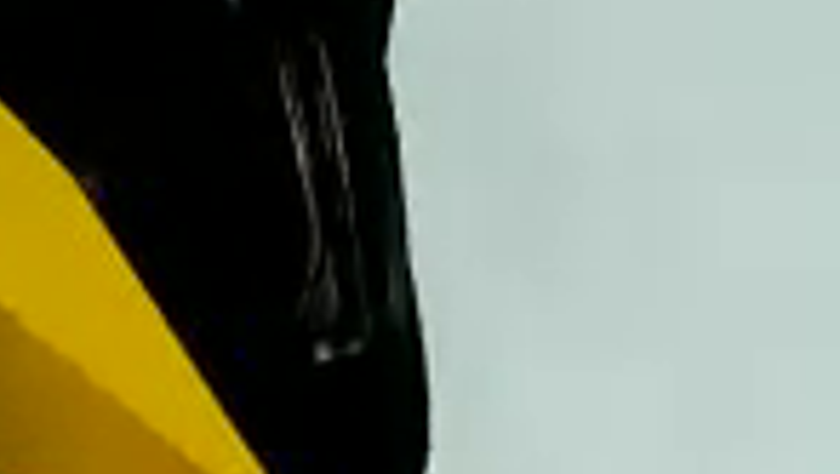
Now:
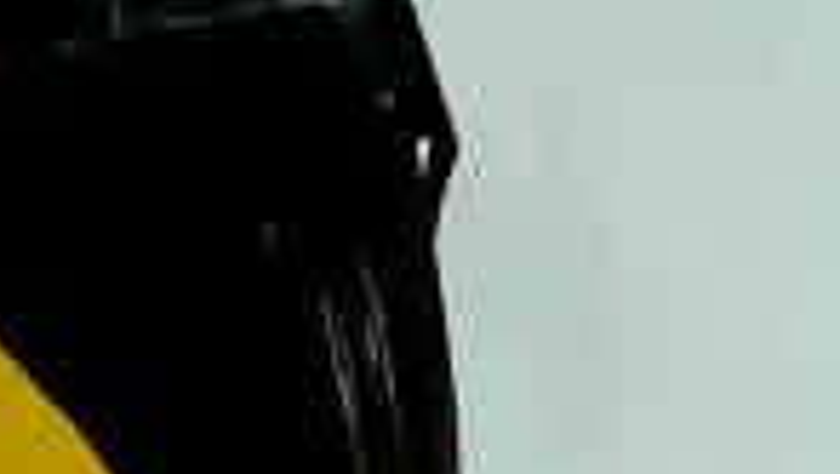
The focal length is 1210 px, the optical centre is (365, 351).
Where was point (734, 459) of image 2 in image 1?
[683, 301]
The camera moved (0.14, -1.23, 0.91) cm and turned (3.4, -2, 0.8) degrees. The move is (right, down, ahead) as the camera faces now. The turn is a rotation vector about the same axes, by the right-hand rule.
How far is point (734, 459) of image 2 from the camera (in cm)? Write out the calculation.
In image 1: (683, 301)
Lens distortion: too large to triangulate
Depth ≈ 15.5 cm
